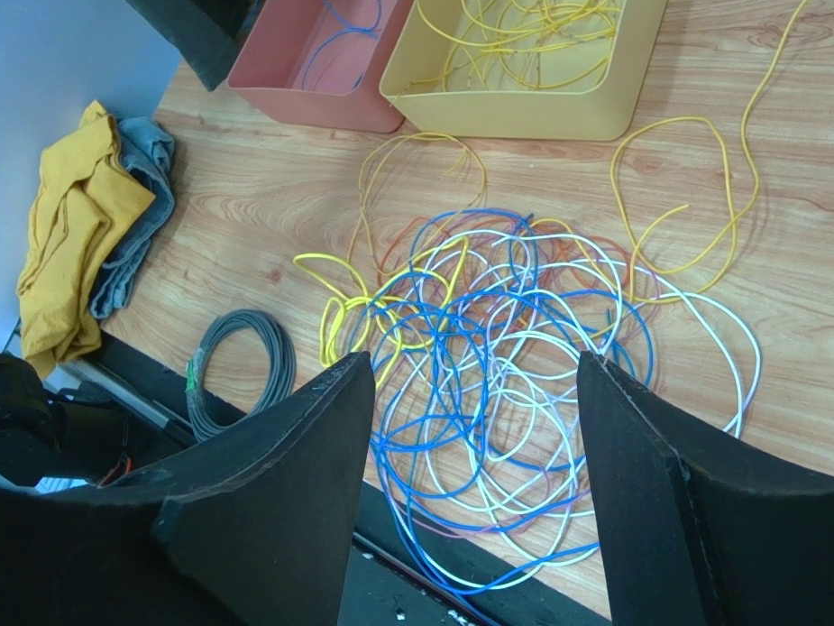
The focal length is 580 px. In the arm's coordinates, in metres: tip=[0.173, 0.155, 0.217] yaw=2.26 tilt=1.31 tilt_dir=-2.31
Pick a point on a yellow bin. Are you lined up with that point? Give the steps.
Yellow bin: at (463, 96)
Spot straight below the gripper: (647, 457)
Error right in the picture ≈ -0.082 m
Error up in the picture ≈ 0.236 m
Picture right, in the arm's axes = (cos(yaw), sin(yaw)) = (cos(2.26), sin(2.26)) = (-0.636, 0.772)
Picture up, in the arm's axes = (-sin(yaw), cos(yaw)) = (-0.772, -0.636)
Move = error right × picture right + error up × picture up = -0.082 × (-0.636, 0.772) + 0.236 × (-0.772, -0.636) = (-0.130, -0.213) m
Goal = tip + move = (0.173, 0.155) + (-0.130, -0.213) = (0.043, -0.058) m
Length of the move = √((-0.130)² + (-0.213)²) = 0.250 m
Lined up (within 0.02 m)? 0.250 ≥ 0.02, so no
